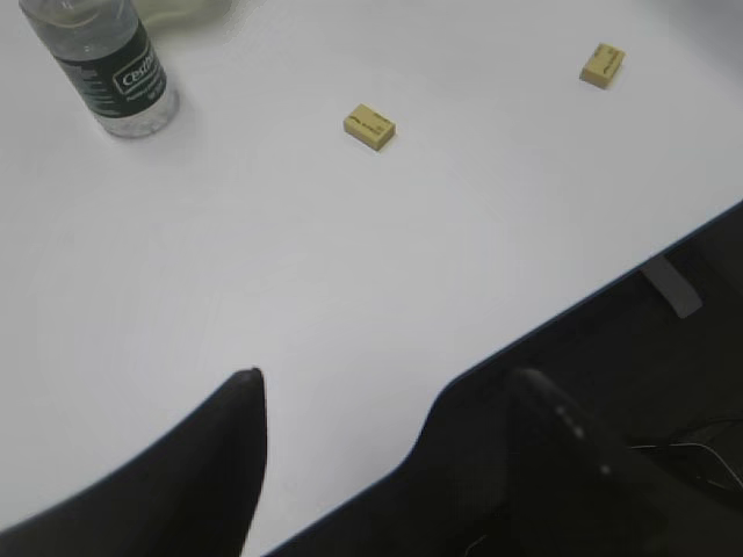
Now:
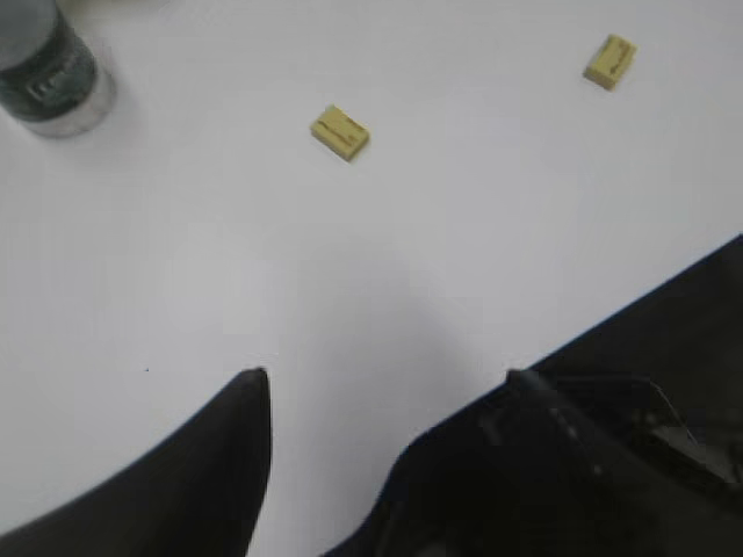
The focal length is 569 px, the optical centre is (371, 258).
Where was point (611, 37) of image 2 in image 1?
[601, 46]
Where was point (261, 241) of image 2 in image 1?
[300, 212]
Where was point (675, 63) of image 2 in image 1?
[660, 67]
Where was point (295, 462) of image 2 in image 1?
[331, 396]
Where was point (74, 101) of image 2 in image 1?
[147, 100]
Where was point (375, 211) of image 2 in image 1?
[401, 187]
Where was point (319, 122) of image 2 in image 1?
[351, 117]
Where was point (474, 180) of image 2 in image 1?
[488, 160]
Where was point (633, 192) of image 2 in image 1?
[634, 166]
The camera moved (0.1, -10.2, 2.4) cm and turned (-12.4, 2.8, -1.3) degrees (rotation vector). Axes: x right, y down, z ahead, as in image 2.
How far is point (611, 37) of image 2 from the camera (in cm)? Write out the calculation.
In image 1: (601, 46)
Lens distortion: small
Corrected for the turn = (601, 46) rotated by (12.4, -2.8, 1.3) degrees = (599, -97)
Disparity in y = -97 - 37 = -134 px
Pixels from centre = -97 - 258 = -355 px
Depth = (focal length * move down - pixels from centre * move ahead) / disparity = (569 * (-10.2) - (-355) * 2.4) / (-134) = (-5803.8 - (-852)) / (-134) = -4951.8 / (-134) = 37.0 cm
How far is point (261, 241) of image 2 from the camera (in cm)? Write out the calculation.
In image 1: (300, 212)
Lens distortion: small
Corrected for the turn = (300, 212) rotated by (12.4, -2.8, 1.3) degrees = (270, 81)
Disparity in y = 81 - 241 = -160 px
Pixels from centre = 81 - 258 = -177 px
Depth = (focal length * move down - pixels from centre * move ahead) / disparity = (569 * (-10.2) - (-177) * 2.4) / (-160) = (-5803.8 - (-424.8)) / (-160) = -5379 / (-160) = 33.6 cm
